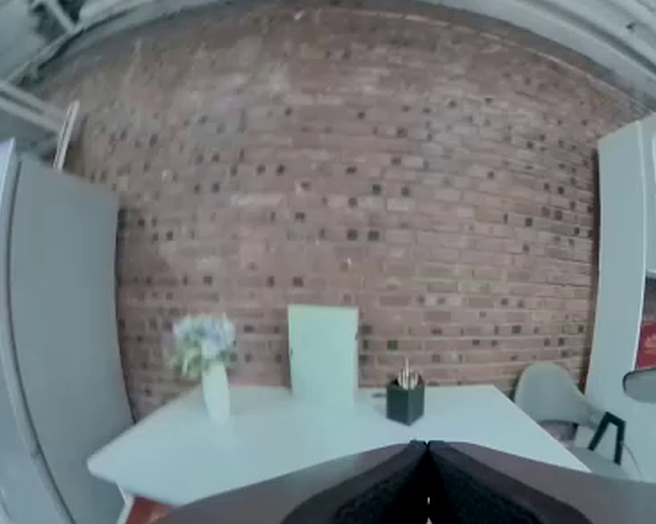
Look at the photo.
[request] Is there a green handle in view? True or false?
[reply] false
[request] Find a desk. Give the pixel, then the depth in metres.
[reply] (291, 423), 0.735 m
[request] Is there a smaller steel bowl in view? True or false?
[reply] false
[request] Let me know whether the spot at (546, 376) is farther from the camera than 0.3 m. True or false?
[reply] true
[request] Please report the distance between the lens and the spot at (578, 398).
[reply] 0.728 m
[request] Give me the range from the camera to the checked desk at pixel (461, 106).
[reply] no checked desk in this image
